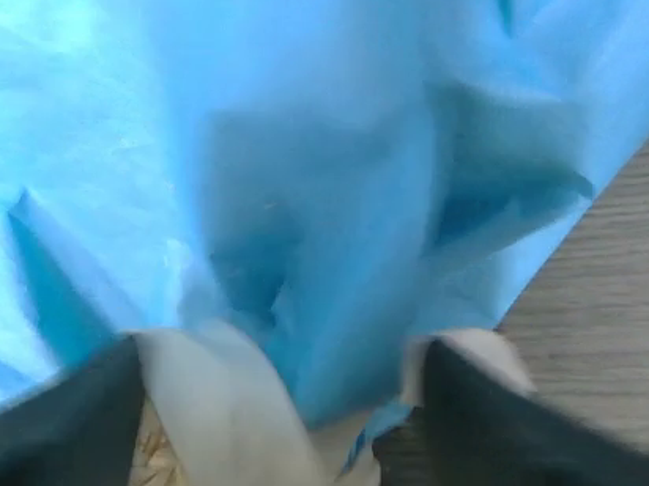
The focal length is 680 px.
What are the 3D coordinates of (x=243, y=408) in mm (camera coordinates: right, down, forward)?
(-16, 32, 132)

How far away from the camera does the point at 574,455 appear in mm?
81

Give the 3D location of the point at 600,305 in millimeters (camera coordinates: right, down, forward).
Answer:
(69, 16, 172)

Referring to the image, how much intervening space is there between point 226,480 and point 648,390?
10.7 cm

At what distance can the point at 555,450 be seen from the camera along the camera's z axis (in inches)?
3.27

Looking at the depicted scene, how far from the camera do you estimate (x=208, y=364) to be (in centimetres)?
13.3

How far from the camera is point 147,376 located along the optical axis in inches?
5.37

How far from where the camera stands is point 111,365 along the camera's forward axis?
0.118 meters

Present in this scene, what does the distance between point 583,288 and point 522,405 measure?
8.1 centimetres

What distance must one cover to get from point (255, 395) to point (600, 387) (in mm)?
93

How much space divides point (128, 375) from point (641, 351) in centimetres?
12.3

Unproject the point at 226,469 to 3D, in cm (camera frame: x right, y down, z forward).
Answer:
(-1.9, 4.5, 13.2)

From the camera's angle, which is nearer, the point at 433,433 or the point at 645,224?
the point at 433,433

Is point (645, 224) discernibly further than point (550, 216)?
Yes

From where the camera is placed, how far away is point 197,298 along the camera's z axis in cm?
15.0

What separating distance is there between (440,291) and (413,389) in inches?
1.01

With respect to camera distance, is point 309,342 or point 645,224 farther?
point 645,224

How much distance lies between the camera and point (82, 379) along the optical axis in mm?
110

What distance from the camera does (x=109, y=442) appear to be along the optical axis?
0.115 meters

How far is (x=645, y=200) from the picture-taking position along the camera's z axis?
16.7 centimetres
